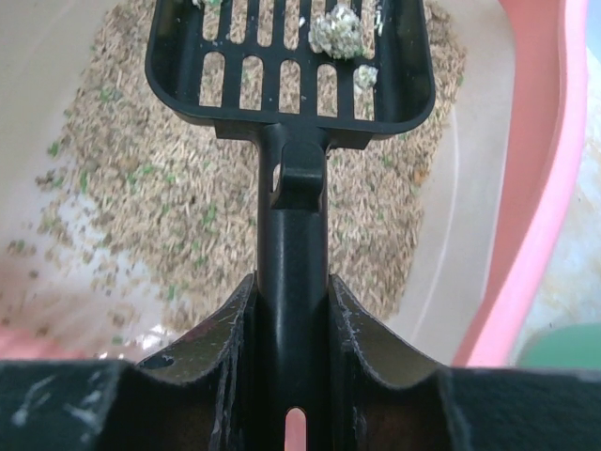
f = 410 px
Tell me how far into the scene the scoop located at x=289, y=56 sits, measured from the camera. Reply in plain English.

Close to 167 mm.

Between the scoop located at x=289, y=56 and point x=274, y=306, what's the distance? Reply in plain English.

I'd say 106 mm.

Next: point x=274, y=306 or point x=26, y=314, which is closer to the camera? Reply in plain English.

The nearer one is point x=274, y=306.

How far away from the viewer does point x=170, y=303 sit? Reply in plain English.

Looks like 237 mm.

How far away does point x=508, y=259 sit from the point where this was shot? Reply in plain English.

Its depth is about 154 mm.

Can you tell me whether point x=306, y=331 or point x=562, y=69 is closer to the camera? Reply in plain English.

Point x=306, y=331 is nearer.

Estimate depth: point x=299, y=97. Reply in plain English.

164 mm.

